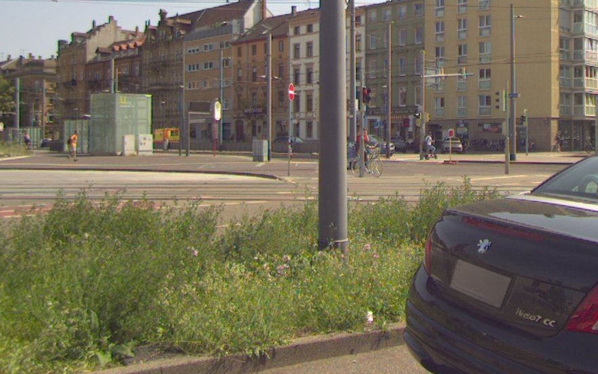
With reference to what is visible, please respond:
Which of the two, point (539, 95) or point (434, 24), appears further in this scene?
point (434, 24)

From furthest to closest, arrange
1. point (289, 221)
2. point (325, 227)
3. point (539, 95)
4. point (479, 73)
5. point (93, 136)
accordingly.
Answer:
point (479, 73), point (539, 95), point (93, 136), point (289, 221), point (325, 227)

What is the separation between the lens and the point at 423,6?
73.4 m

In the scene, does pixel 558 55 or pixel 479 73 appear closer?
pixel 558 55

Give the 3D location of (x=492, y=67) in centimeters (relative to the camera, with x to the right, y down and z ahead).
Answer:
(2013, -1178, 6720)

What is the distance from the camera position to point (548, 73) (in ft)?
207

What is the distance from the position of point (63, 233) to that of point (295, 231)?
2418 millimetres

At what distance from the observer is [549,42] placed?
63.0 metres

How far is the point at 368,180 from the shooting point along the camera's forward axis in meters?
19.7

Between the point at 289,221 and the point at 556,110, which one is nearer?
the point at 289,221

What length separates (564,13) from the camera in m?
65.0

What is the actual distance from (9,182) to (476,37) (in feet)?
191

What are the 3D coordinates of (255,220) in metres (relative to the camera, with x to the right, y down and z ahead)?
(-0.44, 0.33, 7.13)

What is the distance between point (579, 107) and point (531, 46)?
7.90 metres

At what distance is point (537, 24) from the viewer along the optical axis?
6319 cm

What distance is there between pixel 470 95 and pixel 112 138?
126 ft

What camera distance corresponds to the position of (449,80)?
71.4 meters

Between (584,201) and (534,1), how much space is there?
2615 inches

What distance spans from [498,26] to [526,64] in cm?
508

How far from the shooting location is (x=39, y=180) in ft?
68.1

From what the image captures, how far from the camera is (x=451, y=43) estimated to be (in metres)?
71.0

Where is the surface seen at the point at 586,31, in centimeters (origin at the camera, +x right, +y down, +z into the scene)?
(2937, -1517, 6512)

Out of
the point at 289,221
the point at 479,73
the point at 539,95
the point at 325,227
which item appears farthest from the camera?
the point at 479,73
